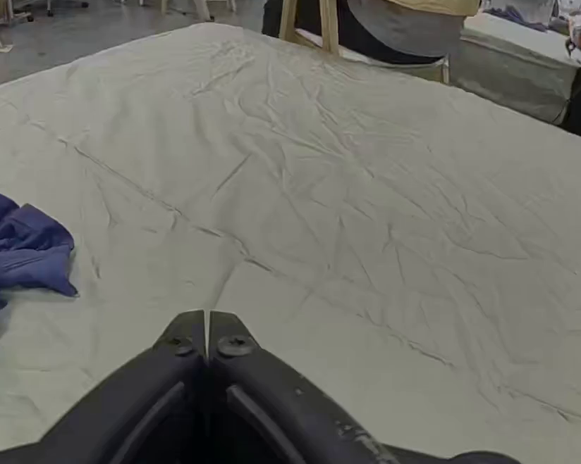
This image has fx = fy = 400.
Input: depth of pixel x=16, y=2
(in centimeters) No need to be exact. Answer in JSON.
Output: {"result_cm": 236}
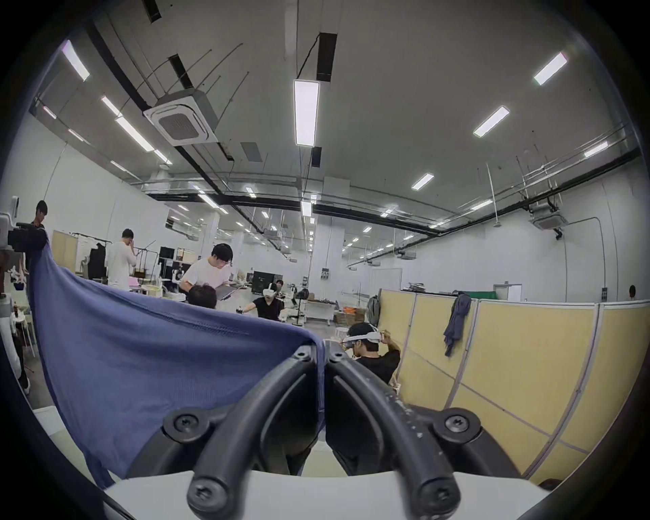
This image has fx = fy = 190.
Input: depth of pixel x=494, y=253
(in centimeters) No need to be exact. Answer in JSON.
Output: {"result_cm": 530}
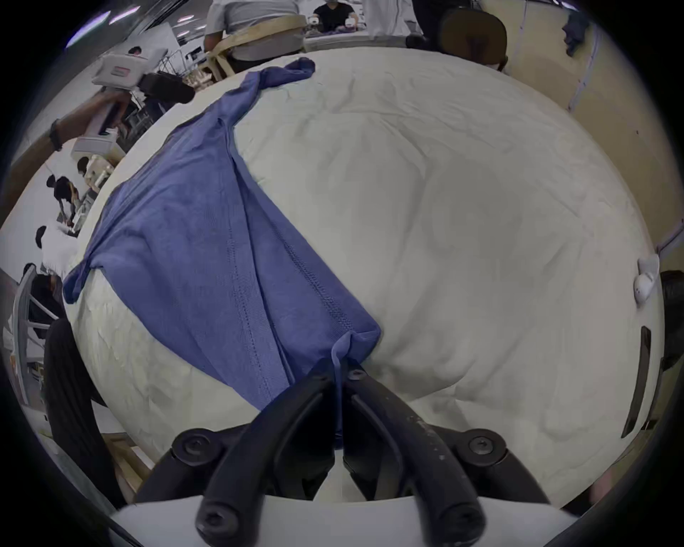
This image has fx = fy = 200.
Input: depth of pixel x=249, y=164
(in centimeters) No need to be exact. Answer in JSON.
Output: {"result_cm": 17}
